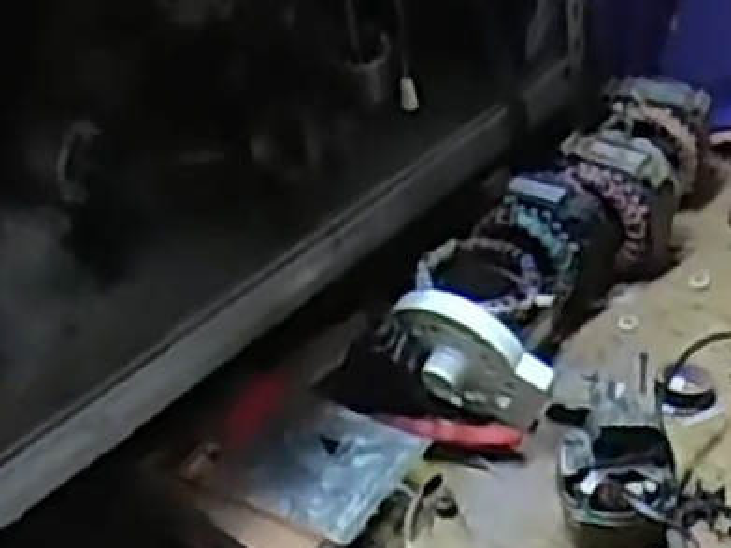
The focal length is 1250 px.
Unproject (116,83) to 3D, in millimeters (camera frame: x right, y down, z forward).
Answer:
(-185, -148, 1056)

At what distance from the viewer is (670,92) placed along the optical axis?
115.3 centimetres

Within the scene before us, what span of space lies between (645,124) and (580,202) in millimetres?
148

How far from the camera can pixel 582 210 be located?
1044 mm

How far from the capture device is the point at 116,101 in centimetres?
105.6

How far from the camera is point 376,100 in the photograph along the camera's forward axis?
110.6 cm

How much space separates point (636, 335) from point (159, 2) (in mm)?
475

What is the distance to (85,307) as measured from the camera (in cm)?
101.8

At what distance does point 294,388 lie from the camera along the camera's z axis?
3.193 feet

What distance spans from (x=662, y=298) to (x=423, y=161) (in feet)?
0.811

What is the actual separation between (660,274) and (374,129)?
0.284m

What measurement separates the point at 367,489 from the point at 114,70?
0.400 meters

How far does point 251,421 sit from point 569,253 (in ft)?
0.946

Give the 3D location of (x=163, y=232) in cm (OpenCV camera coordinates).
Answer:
(-14.8, -3.1, 103.1)

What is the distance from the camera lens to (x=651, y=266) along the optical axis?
1.111 m

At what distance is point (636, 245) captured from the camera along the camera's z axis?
109.0 cm

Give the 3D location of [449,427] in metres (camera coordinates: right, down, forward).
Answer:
(0.065, 0.116, 0.949)

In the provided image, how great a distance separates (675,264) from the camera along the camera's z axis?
112.0 centimetres
